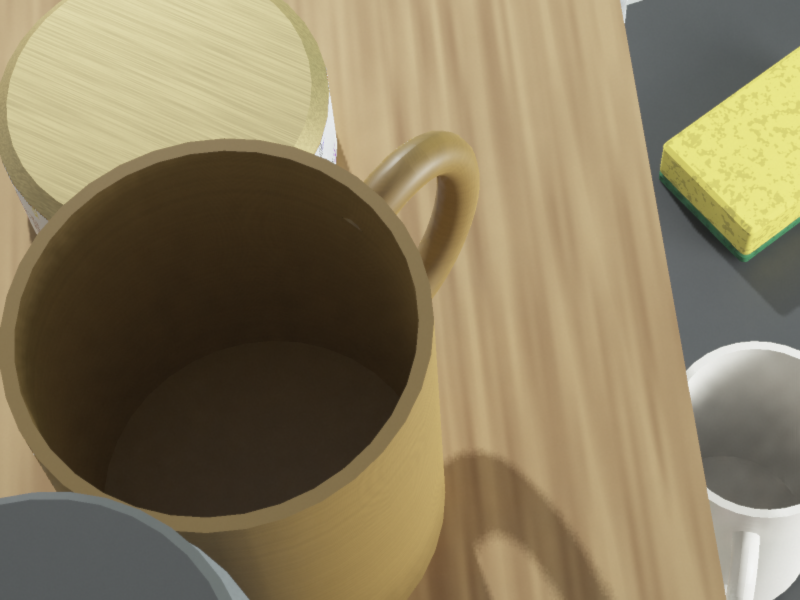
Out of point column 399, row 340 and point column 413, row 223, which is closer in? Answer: I'd say point column 399, row 340.
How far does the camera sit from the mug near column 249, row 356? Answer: Depth: 0.455 metres.
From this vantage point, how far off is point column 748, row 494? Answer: Maybe 0.756 metres.
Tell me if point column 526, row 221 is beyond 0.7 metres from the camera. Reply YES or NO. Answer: NO.
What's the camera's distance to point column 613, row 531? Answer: The camera is 0.435 metres from point column 613, row 531.
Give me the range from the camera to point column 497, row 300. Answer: Point column 497, row 300 sits about 0.464 metres away.
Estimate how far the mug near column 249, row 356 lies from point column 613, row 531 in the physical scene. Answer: Close to 0.100 metres.
